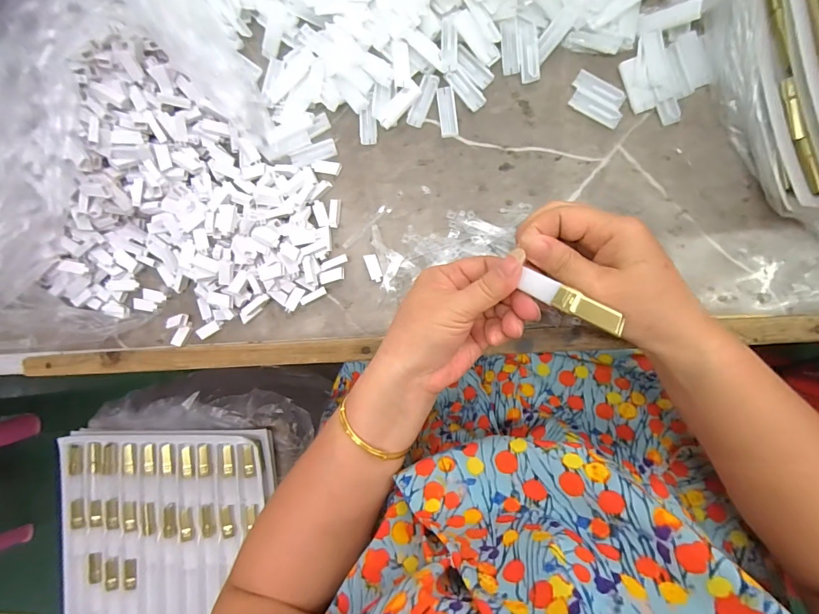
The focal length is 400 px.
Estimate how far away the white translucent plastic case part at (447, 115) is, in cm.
33.7
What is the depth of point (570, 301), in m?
0.234
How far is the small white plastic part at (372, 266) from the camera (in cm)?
34.6
